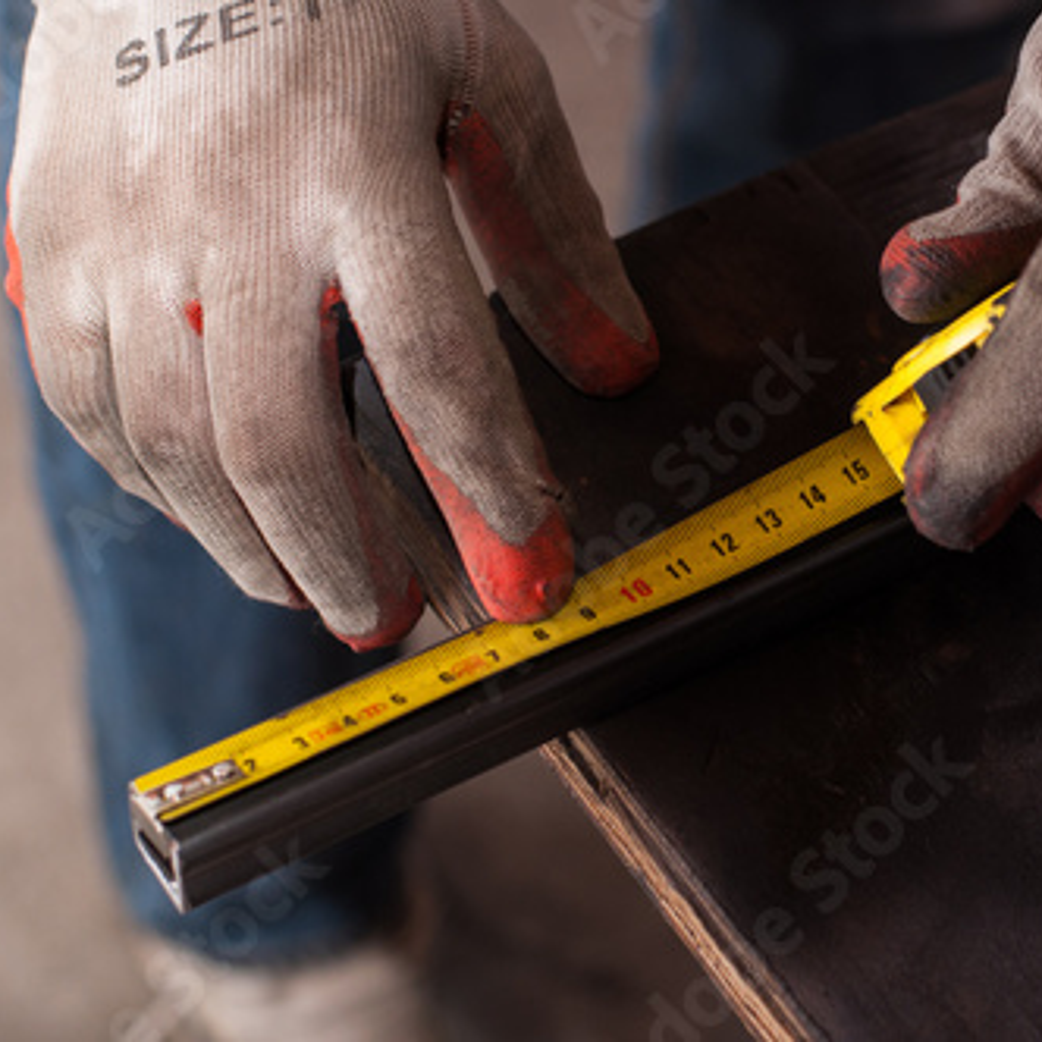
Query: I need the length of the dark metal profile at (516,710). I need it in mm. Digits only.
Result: 155
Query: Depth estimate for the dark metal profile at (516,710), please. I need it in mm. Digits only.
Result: 390
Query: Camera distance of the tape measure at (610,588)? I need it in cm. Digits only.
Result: 40.1
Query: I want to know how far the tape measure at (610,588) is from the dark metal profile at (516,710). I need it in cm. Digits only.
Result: 3.0
